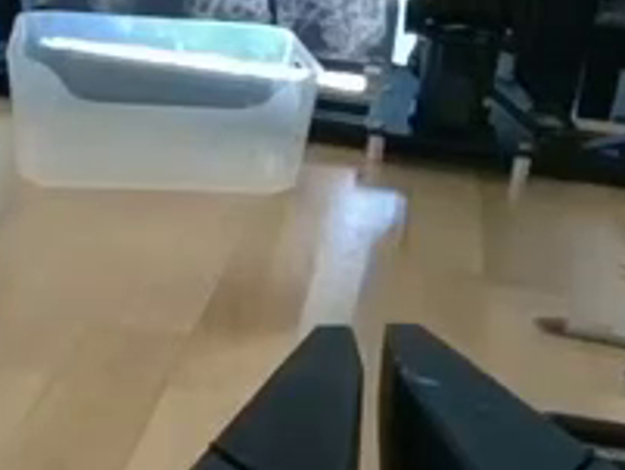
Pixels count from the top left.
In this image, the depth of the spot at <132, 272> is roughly 20.8 in.
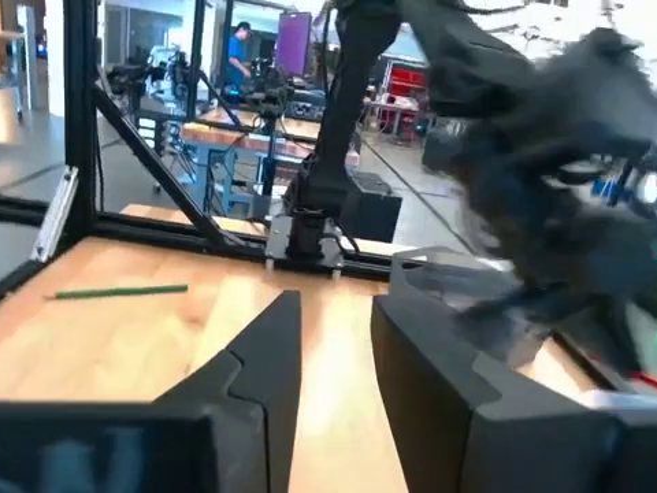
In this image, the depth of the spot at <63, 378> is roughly 15.2 in.
